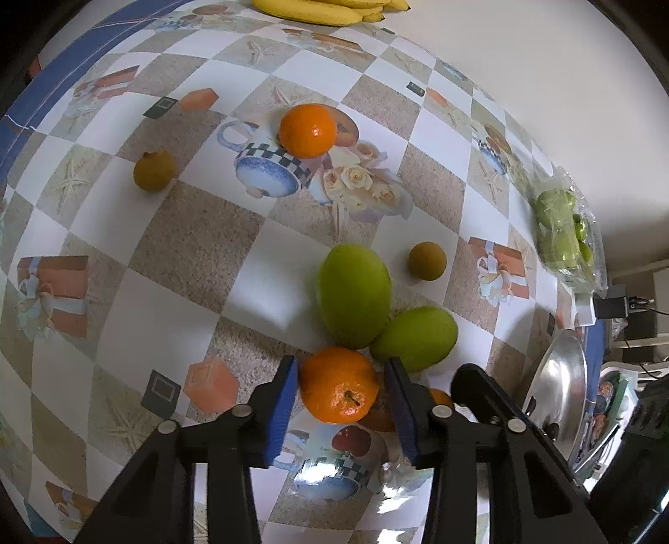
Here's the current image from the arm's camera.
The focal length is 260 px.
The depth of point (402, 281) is 17 cm.
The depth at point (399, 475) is 15 cm.
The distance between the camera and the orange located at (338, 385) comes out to 11 cm.
